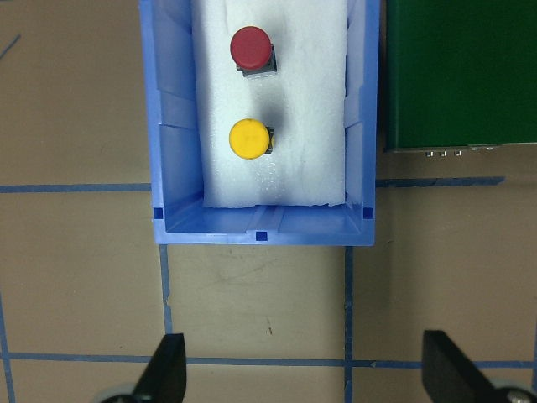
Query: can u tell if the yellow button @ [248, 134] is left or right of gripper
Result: left
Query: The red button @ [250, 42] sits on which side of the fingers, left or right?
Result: left
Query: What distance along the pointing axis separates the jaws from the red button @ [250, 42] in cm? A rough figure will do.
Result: 22 cm
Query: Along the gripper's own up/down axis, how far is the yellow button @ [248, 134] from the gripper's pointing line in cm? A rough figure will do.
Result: up 10 cm
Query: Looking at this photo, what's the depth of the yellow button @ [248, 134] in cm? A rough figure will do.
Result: 37 cm
